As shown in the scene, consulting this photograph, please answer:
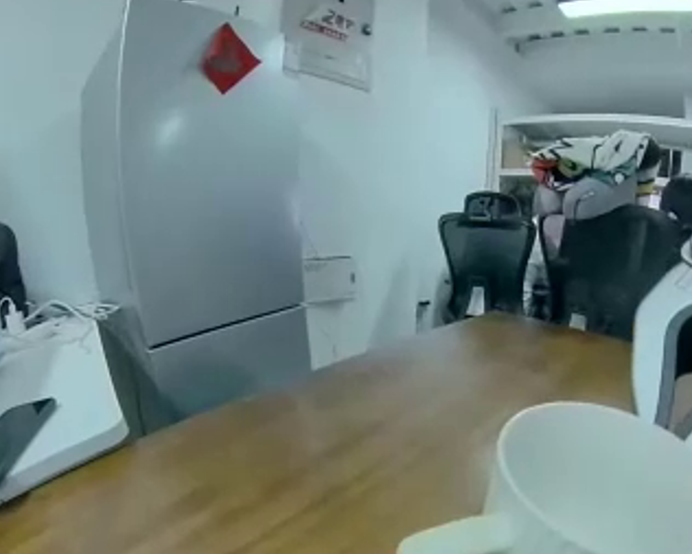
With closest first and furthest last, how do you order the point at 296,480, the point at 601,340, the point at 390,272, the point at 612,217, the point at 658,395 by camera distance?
the point at 658,395 < the point at 296,480 < the point at 601,340 < the point at 612,217 < the point at 390,272

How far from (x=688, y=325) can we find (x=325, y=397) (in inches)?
13.15

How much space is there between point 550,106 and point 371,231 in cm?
248.4

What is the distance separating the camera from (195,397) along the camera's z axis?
34.03 inches

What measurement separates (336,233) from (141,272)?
91.9cm

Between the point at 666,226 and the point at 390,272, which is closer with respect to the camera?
the point at 666,226

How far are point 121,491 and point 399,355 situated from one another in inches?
14.78

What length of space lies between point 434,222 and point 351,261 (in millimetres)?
712

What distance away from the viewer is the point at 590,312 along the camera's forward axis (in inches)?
36.81

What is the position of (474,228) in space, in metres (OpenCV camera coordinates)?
(0.616, -0.261, 1.609)

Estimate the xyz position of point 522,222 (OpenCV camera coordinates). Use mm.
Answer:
(786, -290, 1438)

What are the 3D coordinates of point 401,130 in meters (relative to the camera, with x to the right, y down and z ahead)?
(0.271, -0.788, 1.794)

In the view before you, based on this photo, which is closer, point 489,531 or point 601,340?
point 489,531

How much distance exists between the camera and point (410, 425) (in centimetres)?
28.4

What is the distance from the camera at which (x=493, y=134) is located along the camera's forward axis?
7.893 ft

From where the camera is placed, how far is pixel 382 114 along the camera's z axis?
168.3 centimetres

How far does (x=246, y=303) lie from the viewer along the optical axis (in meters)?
0.971

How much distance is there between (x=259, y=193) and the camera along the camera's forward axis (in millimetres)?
983

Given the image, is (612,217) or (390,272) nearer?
(612,217)

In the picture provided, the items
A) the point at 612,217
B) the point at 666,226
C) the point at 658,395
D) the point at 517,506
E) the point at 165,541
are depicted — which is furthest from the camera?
the point at 612,217

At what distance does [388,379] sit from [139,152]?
773 millimetres

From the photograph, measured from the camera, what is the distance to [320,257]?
1.518 m

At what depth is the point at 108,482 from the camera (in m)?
0.226
